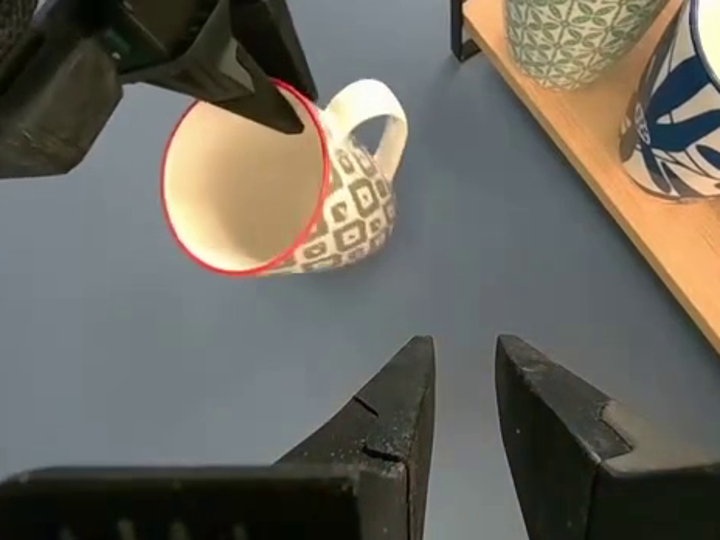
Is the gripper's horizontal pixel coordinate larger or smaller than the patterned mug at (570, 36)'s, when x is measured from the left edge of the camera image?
Smaller

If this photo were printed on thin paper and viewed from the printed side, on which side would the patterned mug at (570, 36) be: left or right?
Right

